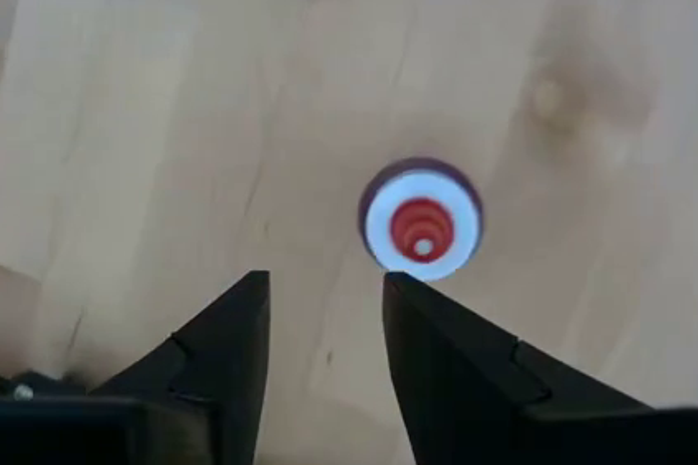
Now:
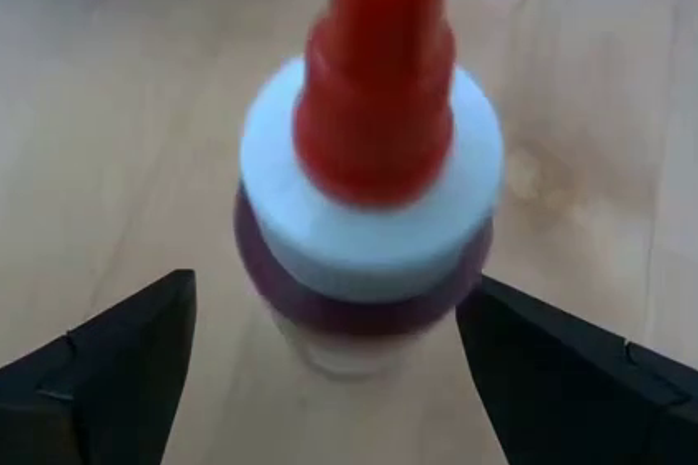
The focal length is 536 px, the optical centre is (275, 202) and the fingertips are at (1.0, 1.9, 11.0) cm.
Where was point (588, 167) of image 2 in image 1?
[599, 93]
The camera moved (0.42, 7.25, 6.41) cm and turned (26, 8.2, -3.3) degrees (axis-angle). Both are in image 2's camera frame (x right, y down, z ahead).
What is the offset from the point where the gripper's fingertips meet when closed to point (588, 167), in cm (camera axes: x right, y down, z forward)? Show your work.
In image 1: (599, 93)
Lens distortion: small
Without the rotation = (599, 93) rotated by (-26, -8.2, 3.3) degrees = (505, 356)
Parallax in y = 356 − 167 = 189 px
Pixels from centre = 356 − 202 = 154 px
Depth = (focal length × move down − pixels from centre × move ahead) / parallax = (536 × 7.25 − 154 × 6.41) / 189 = (3886 − 987.14) / 189 = 2898.86 / 189 = 15.3 cm
Right of the camera = (x − centre x) × depth / focal length = (588 − 275) × 15.3 / 536 = 8.9 cm
Down from the camera = (y − centre y) × depth / focal length = (167 − 202) × 15.3 / 536 = -1.0 cm
From the fingertips = (right, down, depth) − fingertips = (8.9, -1.0, 15.3) − (1.0, 1.9, 11.0) = (7.9, -2.9, 4.3) cm
Between the fingers? no
